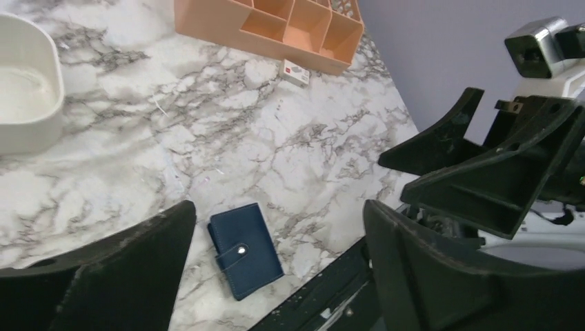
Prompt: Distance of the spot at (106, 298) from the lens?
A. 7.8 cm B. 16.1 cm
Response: A

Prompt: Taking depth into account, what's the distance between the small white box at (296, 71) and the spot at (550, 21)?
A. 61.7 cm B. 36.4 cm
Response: B

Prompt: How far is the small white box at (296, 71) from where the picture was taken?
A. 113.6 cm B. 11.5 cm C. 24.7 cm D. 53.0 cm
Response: D

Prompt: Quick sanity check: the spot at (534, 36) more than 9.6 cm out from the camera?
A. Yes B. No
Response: A

